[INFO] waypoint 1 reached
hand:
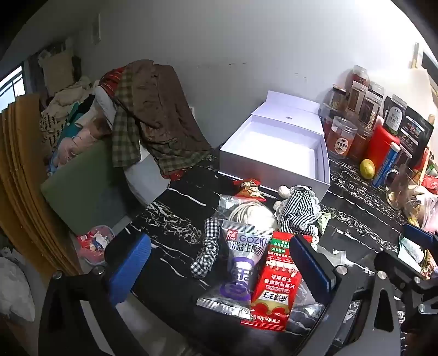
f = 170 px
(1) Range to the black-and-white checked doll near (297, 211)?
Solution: Approx. 224 millimetres.
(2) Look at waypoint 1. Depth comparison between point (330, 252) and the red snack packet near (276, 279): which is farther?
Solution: Point (330, 252).
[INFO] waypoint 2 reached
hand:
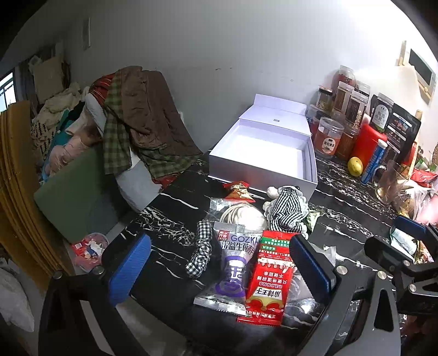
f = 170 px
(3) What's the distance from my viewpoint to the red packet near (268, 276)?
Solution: Approx. 189 millimetres.
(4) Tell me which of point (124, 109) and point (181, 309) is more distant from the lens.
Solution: Point (124, 109).
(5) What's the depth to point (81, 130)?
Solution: Approx. 688 millimetres.
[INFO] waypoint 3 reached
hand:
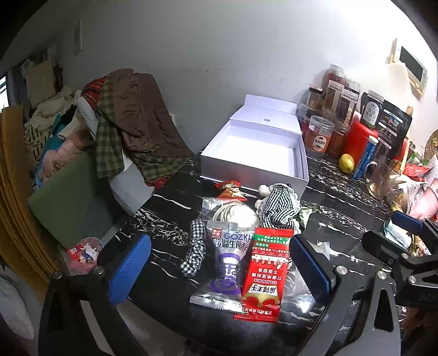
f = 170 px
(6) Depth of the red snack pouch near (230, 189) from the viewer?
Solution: Approx. 296 millimetres.
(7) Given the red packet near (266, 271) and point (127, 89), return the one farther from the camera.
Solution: Point (127, 89).
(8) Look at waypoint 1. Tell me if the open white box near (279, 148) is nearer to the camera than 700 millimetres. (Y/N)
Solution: Y.
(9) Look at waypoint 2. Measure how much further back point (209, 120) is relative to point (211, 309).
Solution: Approx. 706 millimetres.
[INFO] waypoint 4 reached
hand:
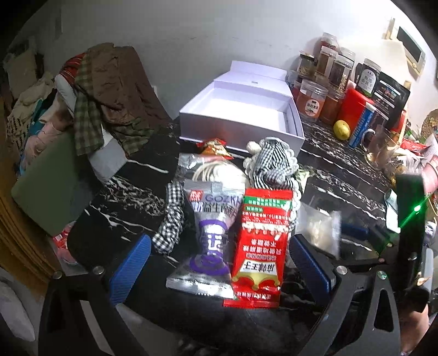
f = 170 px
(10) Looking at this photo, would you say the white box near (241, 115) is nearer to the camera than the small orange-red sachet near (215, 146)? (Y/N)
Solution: N.
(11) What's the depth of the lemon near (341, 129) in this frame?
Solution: Approx. 351 millimetres.
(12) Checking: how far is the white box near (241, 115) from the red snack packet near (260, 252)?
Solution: Approx. 327 millimetres.
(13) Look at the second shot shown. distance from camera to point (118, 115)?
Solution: Approx. 569 millimetres.
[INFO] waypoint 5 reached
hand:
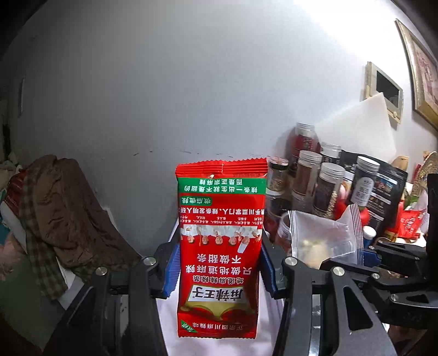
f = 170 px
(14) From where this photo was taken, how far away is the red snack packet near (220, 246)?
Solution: Approx. 94 millimetres.
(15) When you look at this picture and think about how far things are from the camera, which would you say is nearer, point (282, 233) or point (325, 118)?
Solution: Point (282, 233).
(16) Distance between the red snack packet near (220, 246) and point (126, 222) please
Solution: Approx. 773 millimetres.
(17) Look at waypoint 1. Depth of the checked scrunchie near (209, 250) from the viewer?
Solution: Approx. 202 millimetres.
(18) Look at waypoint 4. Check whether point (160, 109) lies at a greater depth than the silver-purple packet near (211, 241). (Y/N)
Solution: Y.
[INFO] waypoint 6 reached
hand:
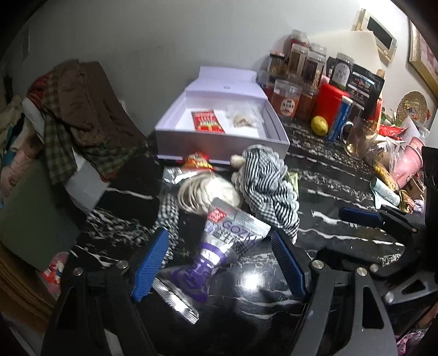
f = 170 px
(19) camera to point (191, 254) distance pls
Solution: Approx. 180 millimetres.
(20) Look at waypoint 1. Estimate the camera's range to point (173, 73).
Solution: Approx. 733 millimetres.
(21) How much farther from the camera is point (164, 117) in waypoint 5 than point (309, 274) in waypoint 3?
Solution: 415 millimetres.
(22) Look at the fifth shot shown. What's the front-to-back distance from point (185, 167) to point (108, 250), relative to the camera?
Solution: Approx. 499 millimetres.
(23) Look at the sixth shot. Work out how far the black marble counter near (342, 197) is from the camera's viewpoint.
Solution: Approx. 261 millimetres.
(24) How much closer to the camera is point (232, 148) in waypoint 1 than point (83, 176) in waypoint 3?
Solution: 336 millimetres.
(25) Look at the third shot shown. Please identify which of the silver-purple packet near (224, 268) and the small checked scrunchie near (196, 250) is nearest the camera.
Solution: The silver-purple packet.
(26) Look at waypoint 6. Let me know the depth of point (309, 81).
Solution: Approx. 379 millimetres.
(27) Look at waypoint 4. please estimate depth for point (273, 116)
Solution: Approx. 397 millimetres.
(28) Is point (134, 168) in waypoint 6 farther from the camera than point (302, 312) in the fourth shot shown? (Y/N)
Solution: Y.
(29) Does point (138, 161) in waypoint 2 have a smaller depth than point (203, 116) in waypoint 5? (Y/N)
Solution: N.
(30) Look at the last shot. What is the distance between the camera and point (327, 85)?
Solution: Approx. 354 millimetres.
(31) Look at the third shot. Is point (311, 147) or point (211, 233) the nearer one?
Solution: Point (211, 233).
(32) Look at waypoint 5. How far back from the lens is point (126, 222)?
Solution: Approx. 712 millimetres.
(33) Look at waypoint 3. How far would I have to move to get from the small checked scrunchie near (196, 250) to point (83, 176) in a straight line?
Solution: Approx. 898 millimetres.
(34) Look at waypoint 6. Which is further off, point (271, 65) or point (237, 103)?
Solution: Point (271, 65).
